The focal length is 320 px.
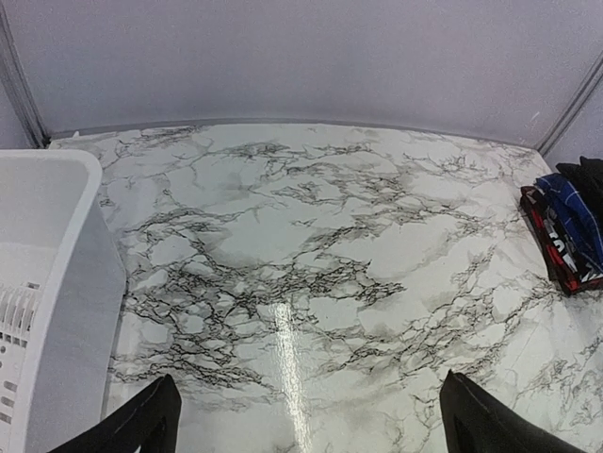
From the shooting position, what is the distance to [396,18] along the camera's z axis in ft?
1.345

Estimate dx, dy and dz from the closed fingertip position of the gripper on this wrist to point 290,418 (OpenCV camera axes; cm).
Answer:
(-1.8, 13.1, 18.6)

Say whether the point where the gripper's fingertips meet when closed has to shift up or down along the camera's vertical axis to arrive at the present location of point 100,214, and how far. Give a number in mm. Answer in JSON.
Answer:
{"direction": "up", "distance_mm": 68}

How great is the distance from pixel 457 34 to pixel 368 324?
0.495m

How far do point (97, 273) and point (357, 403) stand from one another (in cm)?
28.1

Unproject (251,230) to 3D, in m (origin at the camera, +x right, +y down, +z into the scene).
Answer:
(-0.071, -0.003, 0.396)

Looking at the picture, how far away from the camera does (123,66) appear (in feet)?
1.318

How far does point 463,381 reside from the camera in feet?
0.263

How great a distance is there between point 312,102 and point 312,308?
364 millimetres

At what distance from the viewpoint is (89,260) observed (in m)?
0.213

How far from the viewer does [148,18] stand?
349 millimetres

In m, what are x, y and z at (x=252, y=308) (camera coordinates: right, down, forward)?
(-0.061, 0.083, 0.340)

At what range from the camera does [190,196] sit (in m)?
0.411

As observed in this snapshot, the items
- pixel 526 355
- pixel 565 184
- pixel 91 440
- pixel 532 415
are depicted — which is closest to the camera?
pixel 91 440

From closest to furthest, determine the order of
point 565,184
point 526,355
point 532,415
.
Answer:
point 532,415, point 526,355, point 565,184

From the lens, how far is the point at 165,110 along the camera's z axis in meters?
0.492

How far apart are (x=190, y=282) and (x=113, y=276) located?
94mm

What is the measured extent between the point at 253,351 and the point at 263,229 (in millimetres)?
154

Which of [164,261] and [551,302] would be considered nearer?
[164,261]

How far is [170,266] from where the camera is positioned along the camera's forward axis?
13.79 inches

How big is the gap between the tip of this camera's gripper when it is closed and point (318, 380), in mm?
236

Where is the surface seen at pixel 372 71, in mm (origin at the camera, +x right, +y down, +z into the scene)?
(112, -277, 492)

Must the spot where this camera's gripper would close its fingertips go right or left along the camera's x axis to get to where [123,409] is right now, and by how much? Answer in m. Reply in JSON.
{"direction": "left", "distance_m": 0.051}

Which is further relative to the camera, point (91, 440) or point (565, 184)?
point (565, 184)

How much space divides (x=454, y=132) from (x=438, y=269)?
0.367 meters

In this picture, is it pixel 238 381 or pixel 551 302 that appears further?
pixel 551 302

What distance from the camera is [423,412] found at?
29.7 centimetres
